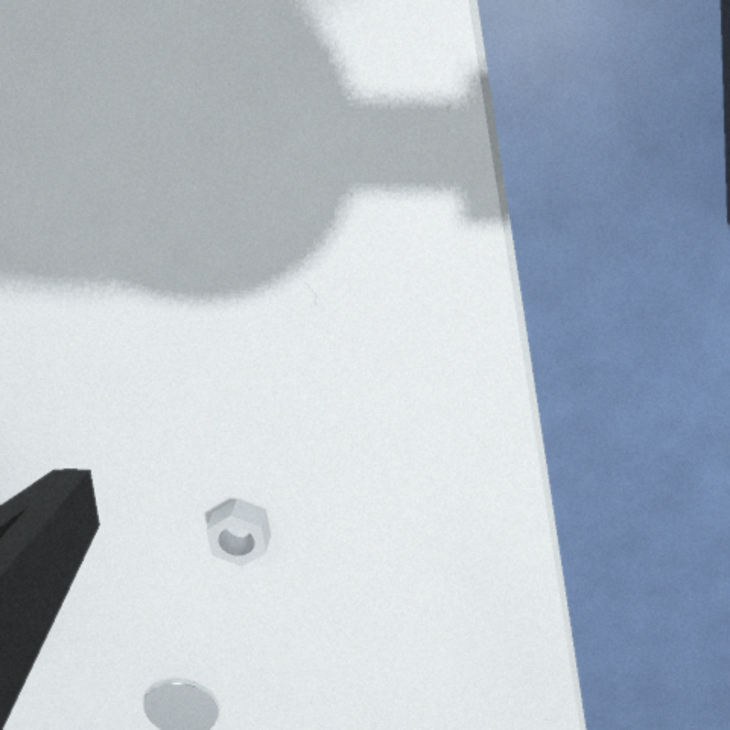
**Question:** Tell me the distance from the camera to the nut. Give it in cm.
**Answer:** Approximately 24.9 cm.

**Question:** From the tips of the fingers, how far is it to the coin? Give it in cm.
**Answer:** The fingertips are 22.2 cm from the coin.

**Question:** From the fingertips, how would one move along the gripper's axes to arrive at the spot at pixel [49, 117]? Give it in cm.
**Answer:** Shift 9.5 cm to the left, 2.9 cm up and 11.7 cm forward.

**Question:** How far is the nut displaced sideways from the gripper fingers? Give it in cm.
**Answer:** Estimate: 6.1 cm to the left.

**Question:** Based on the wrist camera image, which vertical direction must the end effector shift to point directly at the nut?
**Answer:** It's down.

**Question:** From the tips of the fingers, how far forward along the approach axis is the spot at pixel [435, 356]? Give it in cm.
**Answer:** Looks like 11.7 cm.

